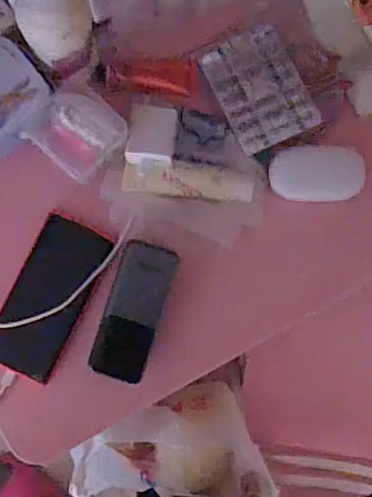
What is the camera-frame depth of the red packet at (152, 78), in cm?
56.3
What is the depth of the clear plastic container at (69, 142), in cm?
51.5
